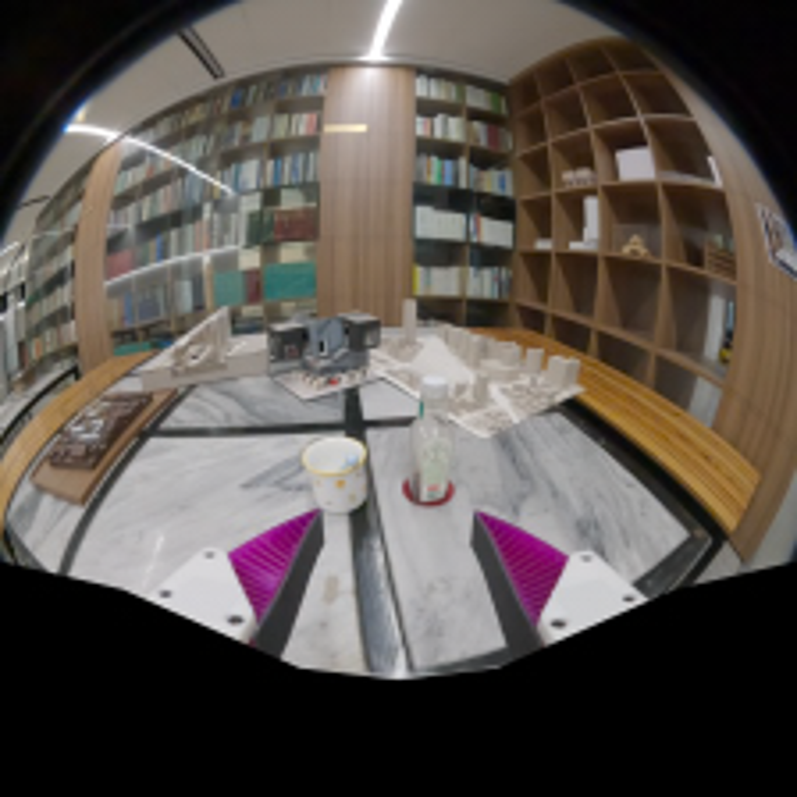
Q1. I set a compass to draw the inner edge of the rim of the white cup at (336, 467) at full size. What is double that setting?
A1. 86 millimeters.

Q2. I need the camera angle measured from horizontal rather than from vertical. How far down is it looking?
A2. 25°.

